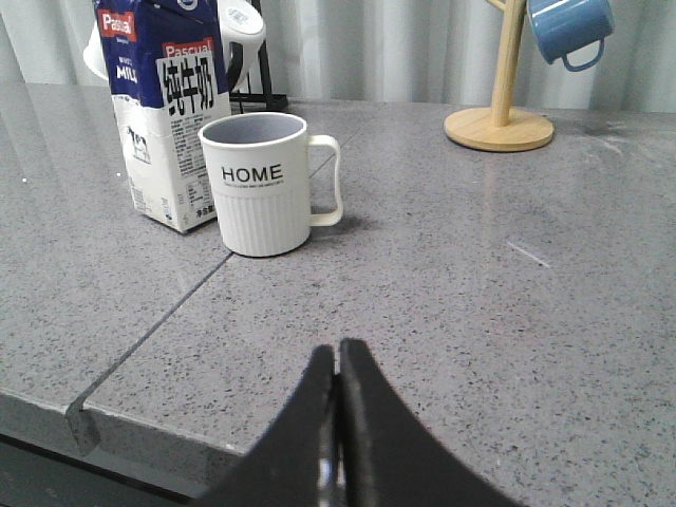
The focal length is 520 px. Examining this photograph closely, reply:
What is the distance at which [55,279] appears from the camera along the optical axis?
40.5cm

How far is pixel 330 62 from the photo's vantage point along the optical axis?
0.798 m

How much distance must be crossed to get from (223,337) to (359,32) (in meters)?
0.593

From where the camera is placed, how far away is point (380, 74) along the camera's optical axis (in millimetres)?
789

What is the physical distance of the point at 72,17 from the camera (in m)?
0.923

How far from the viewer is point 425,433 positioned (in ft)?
0.253

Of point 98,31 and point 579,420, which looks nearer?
point 579,420

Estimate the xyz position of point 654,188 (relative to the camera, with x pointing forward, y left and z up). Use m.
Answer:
(0.494, -0.300, 0.050)

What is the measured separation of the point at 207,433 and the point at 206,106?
0.855 feet

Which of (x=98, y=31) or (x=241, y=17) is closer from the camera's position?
(x=98, y=31)

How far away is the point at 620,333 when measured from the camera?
324 millimetres

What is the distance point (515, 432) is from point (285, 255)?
22.1 cm

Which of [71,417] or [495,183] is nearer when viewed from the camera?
[71,417]

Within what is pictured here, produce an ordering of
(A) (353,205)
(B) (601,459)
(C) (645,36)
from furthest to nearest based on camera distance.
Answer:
(C) (645,36)
(A) (353,205)
(B) (601,459)

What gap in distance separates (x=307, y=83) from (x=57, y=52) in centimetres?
51.4

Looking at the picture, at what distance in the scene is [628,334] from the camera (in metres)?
0.323

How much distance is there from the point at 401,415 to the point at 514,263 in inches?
13.28

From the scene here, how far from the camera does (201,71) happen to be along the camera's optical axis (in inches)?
16.06

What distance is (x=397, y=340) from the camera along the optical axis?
32.6cm

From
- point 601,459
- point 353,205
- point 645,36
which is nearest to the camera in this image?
point 601,459

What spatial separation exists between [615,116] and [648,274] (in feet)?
1.239

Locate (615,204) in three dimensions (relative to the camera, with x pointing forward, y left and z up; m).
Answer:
(0.470, -0.251, 0.033)

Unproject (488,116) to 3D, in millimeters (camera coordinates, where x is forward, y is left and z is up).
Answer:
(657, -193, 157)
